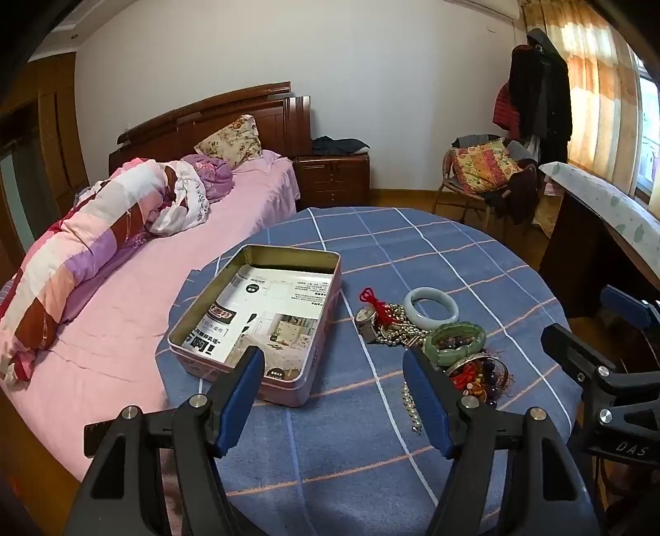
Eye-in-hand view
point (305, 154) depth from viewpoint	5.5 ft
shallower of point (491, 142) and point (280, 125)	point (491, 142)
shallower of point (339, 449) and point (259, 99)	point (339, 449)
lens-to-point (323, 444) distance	0.6 ft
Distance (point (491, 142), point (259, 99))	5.5 ft
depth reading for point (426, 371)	0.3 ft
